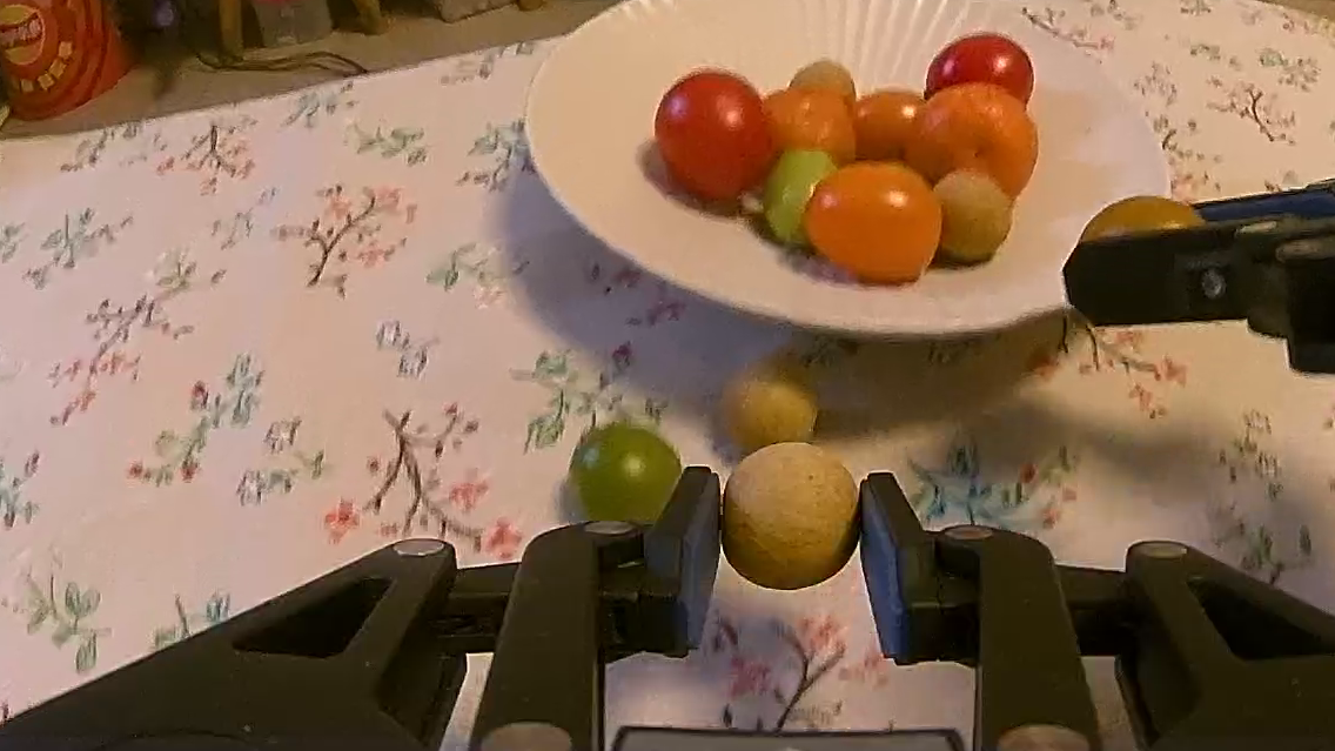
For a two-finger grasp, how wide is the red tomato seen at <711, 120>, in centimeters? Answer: 3.3 cm
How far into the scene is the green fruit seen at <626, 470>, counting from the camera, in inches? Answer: 7.7 in
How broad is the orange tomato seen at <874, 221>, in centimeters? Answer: 3.7 cm
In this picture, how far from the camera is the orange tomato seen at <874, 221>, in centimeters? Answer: 23.1 cm
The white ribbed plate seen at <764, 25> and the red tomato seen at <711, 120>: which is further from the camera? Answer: the white ribbed plate
